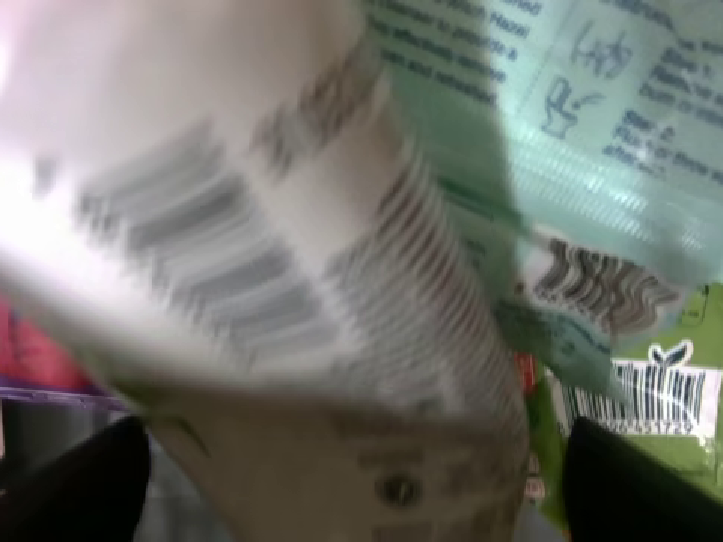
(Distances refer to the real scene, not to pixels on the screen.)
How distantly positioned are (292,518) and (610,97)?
7.5 centimetres

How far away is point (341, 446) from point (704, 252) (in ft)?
0.201

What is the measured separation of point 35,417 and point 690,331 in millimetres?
186

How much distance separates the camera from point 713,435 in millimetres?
116

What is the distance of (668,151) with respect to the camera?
69mm

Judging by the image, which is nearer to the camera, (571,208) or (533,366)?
(571,208)

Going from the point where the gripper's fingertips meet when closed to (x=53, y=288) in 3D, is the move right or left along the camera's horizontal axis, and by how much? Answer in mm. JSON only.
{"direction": "left", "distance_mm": 32}

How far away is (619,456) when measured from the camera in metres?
0.076

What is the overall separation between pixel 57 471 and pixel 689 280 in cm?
10.0

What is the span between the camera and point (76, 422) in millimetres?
158

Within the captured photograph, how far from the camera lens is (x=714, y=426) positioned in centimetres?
11.6

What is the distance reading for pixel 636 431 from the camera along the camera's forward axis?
4.59 inches

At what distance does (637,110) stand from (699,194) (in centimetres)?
1.6

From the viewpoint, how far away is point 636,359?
0.372 ft

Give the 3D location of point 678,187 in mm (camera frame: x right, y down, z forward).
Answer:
(45, -12, 70)

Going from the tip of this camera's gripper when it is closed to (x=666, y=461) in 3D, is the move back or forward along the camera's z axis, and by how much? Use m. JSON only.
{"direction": "forward", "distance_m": 0.022}

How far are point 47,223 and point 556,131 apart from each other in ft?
0.212

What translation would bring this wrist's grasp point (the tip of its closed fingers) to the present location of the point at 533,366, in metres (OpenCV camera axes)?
(0.044, -0.012, 0.020)

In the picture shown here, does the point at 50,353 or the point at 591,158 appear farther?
the point at 50,353

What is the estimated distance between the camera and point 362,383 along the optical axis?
6.2 cm

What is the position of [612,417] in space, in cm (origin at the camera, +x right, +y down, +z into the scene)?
(5.9, 3.5, 11.6)

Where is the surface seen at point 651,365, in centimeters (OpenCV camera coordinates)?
(6.7, 2.2, 11.4)

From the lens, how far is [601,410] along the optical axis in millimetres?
116

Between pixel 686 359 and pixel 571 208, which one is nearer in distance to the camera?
pixel 571 208

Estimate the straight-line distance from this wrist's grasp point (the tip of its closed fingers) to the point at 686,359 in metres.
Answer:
0.082
